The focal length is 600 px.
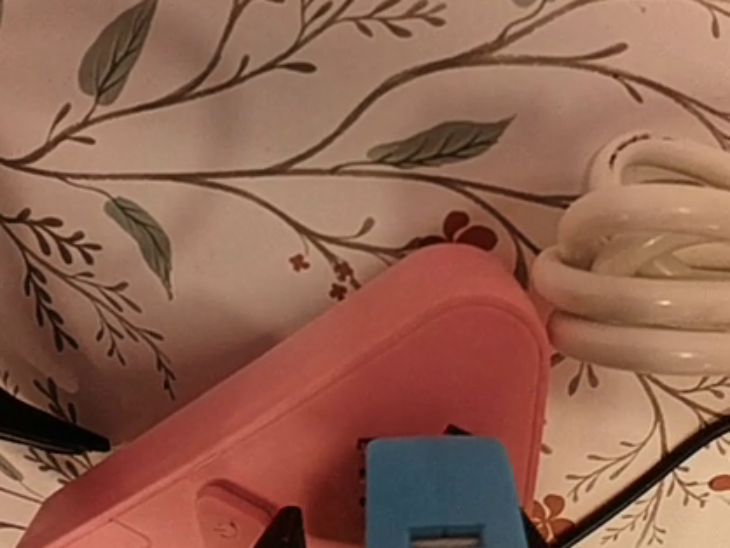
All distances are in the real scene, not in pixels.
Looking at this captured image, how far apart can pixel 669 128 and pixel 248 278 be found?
0.10 meters

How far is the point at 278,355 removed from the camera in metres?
0.11

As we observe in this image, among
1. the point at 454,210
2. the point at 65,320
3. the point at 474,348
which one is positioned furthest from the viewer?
the point at 65,320

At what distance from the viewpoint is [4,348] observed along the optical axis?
15.3cm

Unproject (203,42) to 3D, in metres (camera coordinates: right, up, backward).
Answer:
(-0.035, 0.049, -0.118)

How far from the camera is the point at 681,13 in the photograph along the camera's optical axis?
0.325 feet

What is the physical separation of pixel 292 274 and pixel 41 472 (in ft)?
0.37

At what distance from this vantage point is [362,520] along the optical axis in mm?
102

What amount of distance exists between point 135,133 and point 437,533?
0.343 feet

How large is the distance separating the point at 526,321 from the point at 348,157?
0.167ft

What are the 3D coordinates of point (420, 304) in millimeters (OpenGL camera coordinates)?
(9, -5, -93)

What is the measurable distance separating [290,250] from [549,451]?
75mm

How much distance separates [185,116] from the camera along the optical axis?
0.404 feet

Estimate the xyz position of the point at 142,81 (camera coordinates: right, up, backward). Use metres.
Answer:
(-0.050, 0.042, -0.123)

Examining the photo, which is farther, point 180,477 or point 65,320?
point 65,320

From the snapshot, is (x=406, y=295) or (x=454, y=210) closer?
(x=406, y=295)

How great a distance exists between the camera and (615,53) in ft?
0.34

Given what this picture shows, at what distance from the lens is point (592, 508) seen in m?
0.13

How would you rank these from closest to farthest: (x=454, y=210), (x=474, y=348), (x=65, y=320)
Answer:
(x=474, y=348) < (x=454, y=210) < (x=65, y=320)

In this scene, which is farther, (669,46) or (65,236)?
(65,236)

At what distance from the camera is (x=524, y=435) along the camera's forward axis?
0.324 ft

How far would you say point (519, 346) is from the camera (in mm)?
93

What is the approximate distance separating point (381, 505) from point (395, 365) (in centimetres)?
2.4
